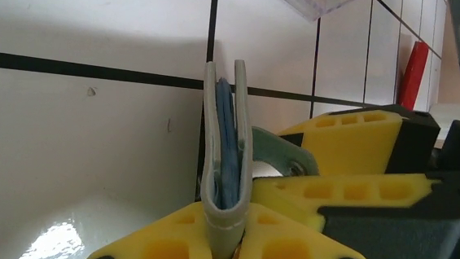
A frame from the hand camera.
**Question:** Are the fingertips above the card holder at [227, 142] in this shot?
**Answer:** no

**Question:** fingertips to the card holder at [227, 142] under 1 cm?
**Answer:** no

